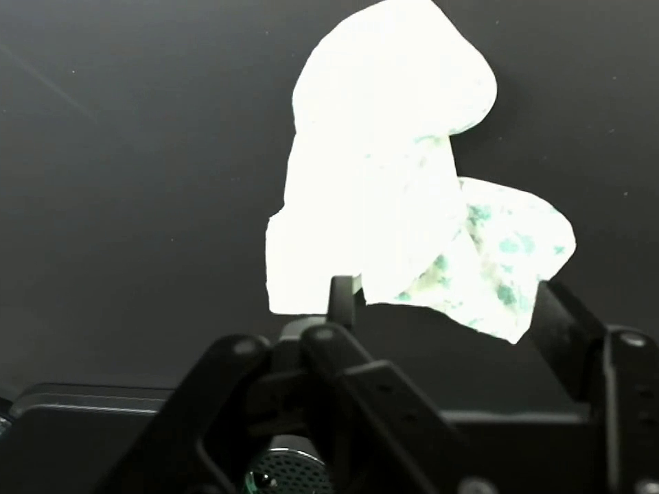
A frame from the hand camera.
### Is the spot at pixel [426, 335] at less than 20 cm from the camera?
No.

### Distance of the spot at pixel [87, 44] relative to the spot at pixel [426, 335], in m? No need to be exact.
0.30 m.

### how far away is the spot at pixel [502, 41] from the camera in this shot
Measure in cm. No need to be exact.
27 cm.

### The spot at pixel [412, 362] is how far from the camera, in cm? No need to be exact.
39 cm.

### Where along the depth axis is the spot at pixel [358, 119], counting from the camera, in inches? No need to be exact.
10 in.

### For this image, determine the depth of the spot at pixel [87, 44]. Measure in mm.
335 mm.

